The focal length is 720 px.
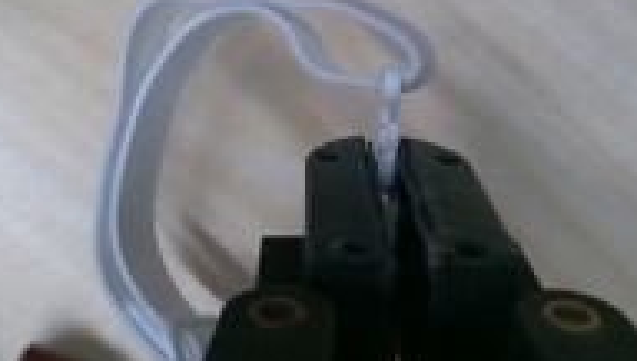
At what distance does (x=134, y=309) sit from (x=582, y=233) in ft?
0.262

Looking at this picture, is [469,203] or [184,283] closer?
[469,203]

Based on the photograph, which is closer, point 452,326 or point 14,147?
point 452,326

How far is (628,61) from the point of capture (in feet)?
0.429

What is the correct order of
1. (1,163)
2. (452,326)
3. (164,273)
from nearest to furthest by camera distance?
(452,326) < (164,273) < (1,163)

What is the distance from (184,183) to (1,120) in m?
0.038

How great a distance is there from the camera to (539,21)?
0.132m

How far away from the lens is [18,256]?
5.53 inches

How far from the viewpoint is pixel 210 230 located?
0.137 m

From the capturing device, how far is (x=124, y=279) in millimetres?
112

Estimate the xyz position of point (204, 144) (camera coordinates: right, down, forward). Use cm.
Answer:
(-2.2, -0.7, 13.7)

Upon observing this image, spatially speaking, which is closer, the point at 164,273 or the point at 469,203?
the point at 469,203

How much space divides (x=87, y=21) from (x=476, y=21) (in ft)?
0.242

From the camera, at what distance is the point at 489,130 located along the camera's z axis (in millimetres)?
133

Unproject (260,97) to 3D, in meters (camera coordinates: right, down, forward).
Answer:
(-0.011, -0.016, 0.136)

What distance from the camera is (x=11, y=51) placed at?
13.9cm

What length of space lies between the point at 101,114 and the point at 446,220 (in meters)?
0.082

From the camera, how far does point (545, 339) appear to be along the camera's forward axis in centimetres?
6.7

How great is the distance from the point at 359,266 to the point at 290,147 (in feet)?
0.207

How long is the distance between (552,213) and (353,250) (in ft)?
0.221

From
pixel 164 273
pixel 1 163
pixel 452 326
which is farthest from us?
pixel 1 163

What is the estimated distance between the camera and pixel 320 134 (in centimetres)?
13.5

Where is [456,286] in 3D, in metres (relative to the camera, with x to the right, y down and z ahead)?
(0.014, 0.011, 0.073)
